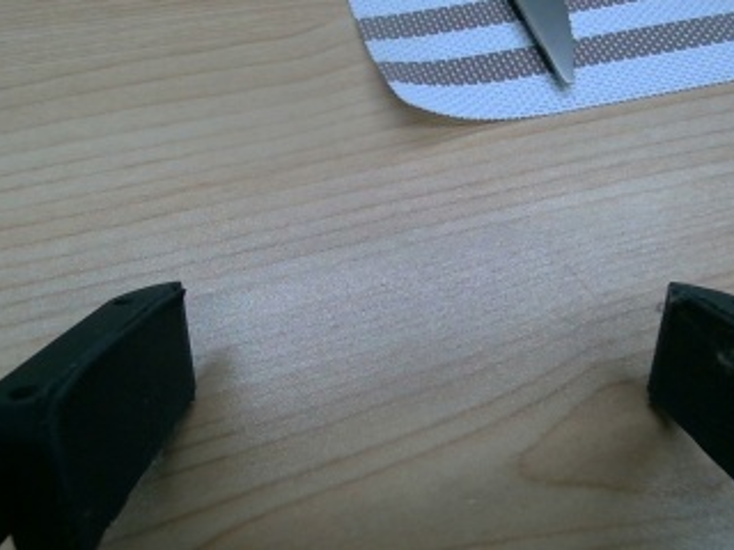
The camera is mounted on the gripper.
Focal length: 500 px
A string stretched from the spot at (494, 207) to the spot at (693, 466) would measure 6.6 cm.
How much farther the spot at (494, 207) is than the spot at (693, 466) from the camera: 2.6 cm.
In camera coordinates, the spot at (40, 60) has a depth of 14.1 cm.
